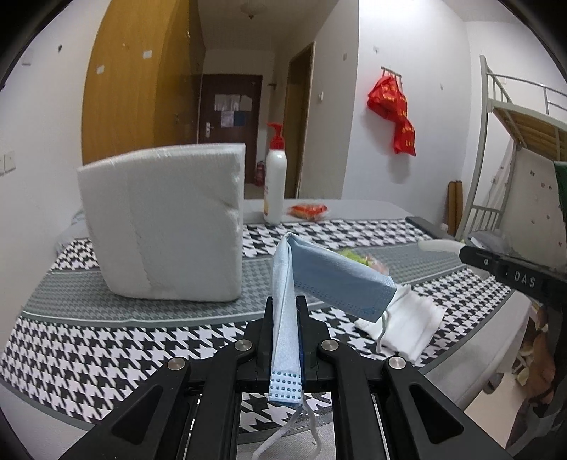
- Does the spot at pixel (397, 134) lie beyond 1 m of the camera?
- Yes
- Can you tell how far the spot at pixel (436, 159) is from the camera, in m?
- 1.570 m
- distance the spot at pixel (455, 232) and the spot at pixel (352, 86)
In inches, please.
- 73.5 in
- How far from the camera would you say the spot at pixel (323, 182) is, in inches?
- 69.1 in
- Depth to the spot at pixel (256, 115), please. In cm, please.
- 330.8 cm
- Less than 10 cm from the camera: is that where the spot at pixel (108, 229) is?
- No
